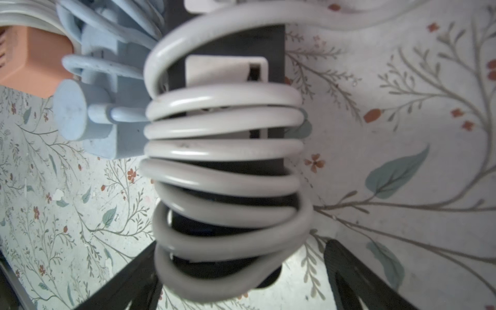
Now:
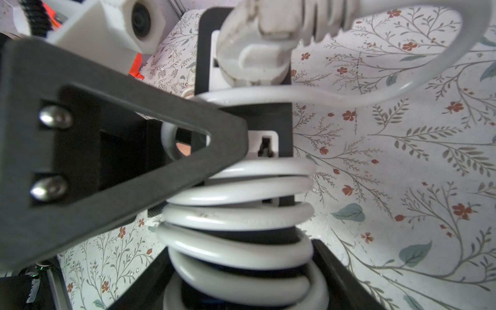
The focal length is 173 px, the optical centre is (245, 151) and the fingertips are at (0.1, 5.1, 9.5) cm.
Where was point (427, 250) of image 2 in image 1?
[419, 165]
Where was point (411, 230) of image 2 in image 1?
[393, 133]
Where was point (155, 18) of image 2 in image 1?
out of view
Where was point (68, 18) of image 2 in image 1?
out of view
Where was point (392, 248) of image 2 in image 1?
[354, 172]
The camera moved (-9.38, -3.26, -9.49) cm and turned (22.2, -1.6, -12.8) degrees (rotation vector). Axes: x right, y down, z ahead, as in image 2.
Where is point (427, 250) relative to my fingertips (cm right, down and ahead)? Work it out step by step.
Same point in image 1: (419, 165)
Lens distortion: small, but non-square pixels can throw off triangulation
Depth by eye ≈ 16.7 cm
Right of the camera ≈ 17.6 cm
Down from the camera ≈ 8.9 cm
Offset = (right, down, depth) − fingertips = (17.6, 8.9, 16.7) − (0.1, 5.1, 9.5) = (17.5, 3.8, 7.2) cm
Would the fingertips close on that exact spot? no
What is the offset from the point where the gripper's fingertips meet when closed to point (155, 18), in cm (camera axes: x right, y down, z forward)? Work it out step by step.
Same point in image 1: out of view, so can't triangulate
Depth by eye ≈ 10.9 cm
Right of the camera ≈ -5.7 cm
Down from the camera ≈ -7.8 cm
Offset = (right, down, depth) − fingertips = (-5.7, -7.8, 10.9) − (0.1, 5.1, 9.5) = (-5.8, -12.9, 1.4) cm
Would the fingertips close on that exact spot? no
